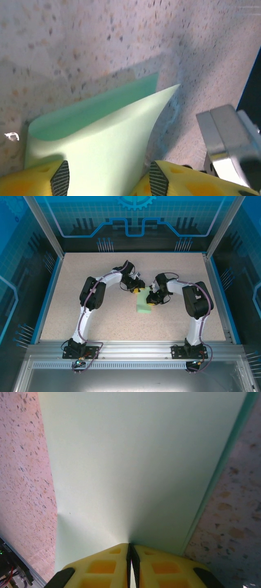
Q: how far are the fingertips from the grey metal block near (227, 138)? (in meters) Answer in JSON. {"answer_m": 0.068}
